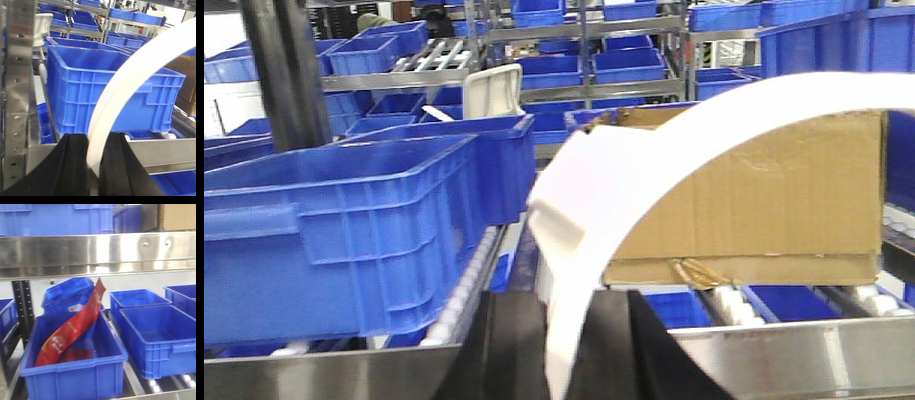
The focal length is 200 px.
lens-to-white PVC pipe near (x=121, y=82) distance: 95 mm
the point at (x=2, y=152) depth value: 527 mm
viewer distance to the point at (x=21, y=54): 421 mm
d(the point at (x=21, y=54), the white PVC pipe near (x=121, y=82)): 380 mm
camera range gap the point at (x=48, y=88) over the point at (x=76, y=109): 192 mm
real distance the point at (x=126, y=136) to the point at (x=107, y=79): 157 mm
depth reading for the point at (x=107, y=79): 456 mm
